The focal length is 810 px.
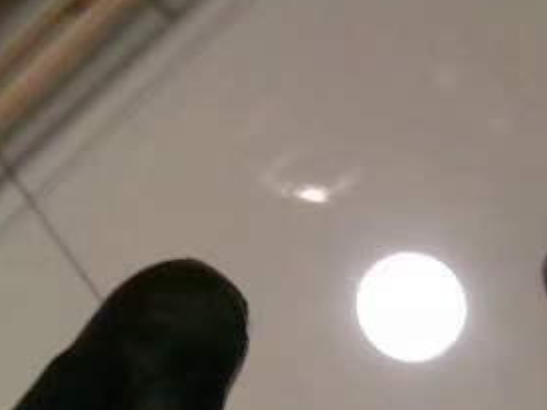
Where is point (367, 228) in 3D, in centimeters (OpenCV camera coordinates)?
(7.9, 2.0, 67.2)

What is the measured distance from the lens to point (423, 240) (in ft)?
2.152

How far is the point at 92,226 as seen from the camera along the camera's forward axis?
75.3 centimetres

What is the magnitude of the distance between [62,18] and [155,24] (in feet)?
0.243

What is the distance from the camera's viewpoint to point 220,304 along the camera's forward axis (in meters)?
0.097

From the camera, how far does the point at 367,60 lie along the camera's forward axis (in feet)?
2.188

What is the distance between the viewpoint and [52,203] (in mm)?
766

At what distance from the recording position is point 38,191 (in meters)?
0.770

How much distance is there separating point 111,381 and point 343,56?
61.8 cm

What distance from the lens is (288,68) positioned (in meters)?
0.689

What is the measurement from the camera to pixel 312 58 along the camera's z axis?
2.237 ft

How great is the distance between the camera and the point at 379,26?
2.171ft

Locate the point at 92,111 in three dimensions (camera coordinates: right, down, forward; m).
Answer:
(-0.156, -0.081, 0.750)

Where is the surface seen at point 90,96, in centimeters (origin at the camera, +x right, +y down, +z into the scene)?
(-15.7, -9.5, 74.9)

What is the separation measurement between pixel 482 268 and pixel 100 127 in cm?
35.7

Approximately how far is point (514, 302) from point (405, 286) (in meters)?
0.091
